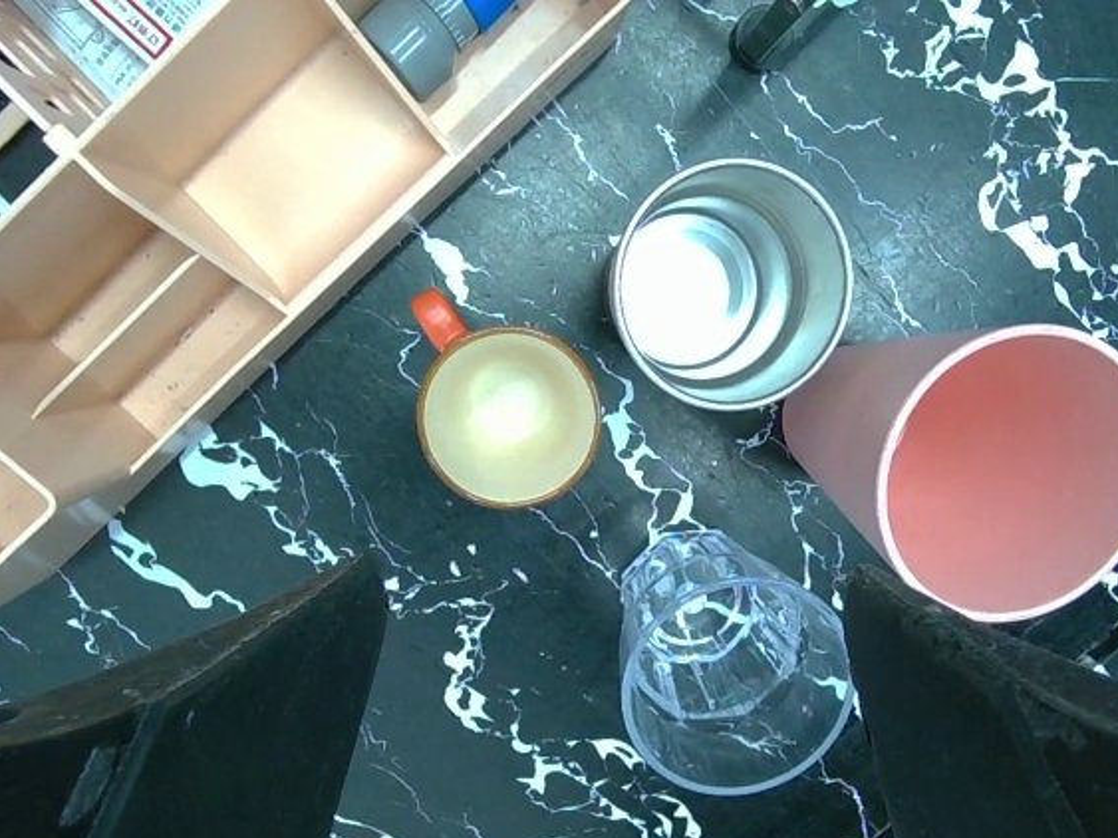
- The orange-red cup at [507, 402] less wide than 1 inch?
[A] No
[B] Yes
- [A]
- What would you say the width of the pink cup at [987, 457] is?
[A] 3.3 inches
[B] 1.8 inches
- [A]
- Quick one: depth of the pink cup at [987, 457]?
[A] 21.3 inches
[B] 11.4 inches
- [B]
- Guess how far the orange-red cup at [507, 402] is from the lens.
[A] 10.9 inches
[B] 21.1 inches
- [A]
